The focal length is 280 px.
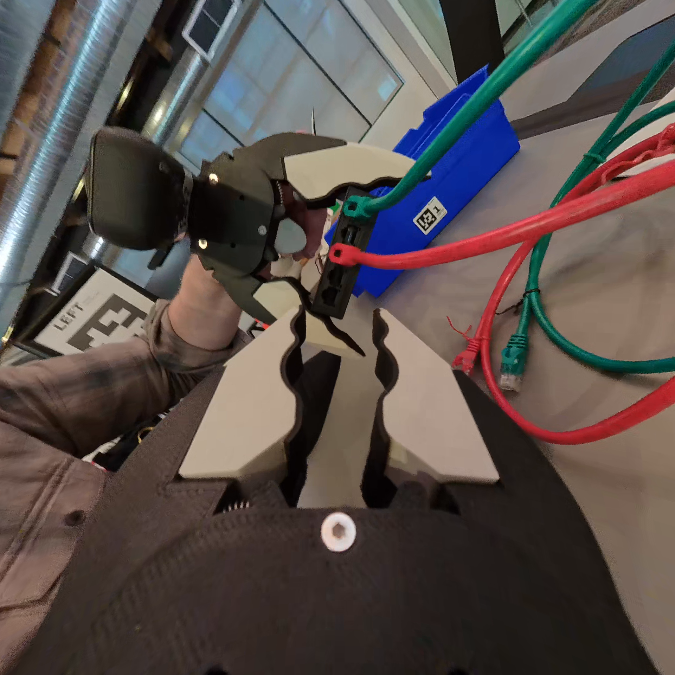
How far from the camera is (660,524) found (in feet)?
0.351

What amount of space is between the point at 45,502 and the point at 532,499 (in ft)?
1.182

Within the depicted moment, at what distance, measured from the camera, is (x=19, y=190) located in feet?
8.344

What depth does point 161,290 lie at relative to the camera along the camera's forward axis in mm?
3778

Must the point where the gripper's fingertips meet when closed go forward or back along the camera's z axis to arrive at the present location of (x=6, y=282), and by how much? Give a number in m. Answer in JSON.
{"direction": "forward", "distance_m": 2.765}

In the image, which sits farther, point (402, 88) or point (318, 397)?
point (402, 88)

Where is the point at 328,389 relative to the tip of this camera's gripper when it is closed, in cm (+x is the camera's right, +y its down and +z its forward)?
(-1.3, 8.4, 22.9)

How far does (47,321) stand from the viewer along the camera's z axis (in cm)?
64.7

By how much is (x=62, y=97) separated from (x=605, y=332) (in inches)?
148.33

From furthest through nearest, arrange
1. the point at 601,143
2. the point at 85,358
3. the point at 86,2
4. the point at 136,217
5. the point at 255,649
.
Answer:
the point at 86,2 > the point at 85,358 > the point at 601,143 > the point at 136,217 > the point at 255,649

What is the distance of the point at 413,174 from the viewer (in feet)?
0.352

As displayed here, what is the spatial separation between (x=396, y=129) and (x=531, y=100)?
16.432 ft

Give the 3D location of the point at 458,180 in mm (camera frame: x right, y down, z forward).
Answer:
(159, -206, 371)

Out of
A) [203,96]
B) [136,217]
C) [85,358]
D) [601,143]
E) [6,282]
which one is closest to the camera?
[136,217]

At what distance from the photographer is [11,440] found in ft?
0.866

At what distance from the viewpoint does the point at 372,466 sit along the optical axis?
23.2cm

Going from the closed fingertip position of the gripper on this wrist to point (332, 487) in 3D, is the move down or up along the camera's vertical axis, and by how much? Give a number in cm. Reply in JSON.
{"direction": "down", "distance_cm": 15.7}

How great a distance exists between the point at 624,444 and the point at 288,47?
572.9cm

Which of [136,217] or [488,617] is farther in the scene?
[136,217]

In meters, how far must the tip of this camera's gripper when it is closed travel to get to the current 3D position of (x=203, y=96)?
5.524

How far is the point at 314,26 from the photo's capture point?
3928 millimetres

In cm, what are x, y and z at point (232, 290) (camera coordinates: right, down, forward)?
(-7.6, -3.4, 20.4)

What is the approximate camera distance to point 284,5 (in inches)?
150.23

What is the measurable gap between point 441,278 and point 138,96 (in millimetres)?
5228

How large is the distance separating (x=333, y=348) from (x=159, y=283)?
4319 millimetres

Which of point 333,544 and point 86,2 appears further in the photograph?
point 86,2

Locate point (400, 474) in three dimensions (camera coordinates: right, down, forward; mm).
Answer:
(16, 34, 70)
